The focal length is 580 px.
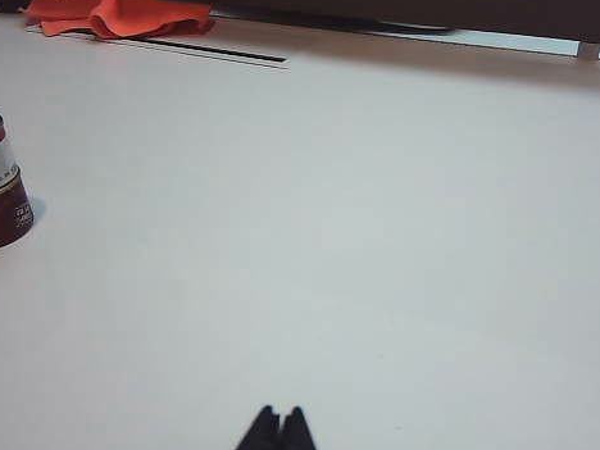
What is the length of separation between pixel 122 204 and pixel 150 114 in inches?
6.22

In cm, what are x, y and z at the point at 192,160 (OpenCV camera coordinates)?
(-8.6, -5.2, 47.7)

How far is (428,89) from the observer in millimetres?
588

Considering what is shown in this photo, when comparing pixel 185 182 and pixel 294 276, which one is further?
pixel 185 182

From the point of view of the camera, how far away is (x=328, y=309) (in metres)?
0.327

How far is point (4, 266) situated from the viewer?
0.372 meters

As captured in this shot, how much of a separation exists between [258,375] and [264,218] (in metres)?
0.138

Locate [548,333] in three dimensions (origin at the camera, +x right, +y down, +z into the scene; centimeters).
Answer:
(13.2, 5.8, 30.4)

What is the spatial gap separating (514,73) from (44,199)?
47.7cm

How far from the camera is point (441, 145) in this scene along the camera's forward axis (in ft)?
1.591

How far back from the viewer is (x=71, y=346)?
0.313 m

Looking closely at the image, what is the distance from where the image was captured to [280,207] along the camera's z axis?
1.365 ft

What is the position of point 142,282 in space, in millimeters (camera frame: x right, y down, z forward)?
(-92, 34, 353)

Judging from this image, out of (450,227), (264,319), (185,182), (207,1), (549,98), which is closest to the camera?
(264,319)

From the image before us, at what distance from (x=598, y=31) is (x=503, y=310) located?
0.452 m

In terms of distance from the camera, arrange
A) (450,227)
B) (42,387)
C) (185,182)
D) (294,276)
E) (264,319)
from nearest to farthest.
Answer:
1. (42,387)
2. (264,319)
3. (294,276)
4. (450,227)
5. (185,182)

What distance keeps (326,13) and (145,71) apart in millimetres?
246

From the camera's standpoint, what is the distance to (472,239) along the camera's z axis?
1.231 ft

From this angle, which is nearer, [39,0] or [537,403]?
[537,403]

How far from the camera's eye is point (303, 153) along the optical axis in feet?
1.581

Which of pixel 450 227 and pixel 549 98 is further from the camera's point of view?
pixel 549 98

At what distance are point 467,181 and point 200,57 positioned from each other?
0.389 metres

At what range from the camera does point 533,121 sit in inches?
20.37
